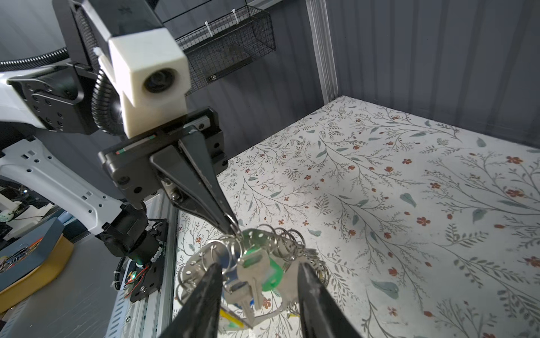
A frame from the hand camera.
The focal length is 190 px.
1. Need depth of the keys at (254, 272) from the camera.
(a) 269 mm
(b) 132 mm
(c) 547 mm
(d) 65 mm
(b) 132 mm
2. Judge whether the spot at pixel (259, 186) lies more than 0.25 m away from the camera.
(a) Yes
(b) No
(a) Yes
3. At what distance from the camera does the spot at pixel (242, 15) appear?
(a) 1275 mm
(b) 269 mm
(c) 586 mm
(c) 586 mm
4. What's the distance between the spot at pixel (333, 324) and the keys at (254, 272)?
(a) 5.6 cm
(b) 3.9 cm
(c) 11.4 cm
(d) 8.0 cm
(d) 8.0 cm
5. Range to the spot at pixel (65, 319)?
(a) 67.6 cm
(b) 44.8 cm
(b) 44.8 cm
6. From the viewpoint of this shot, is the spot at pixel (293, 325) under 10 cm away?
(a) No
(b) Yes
(a) No
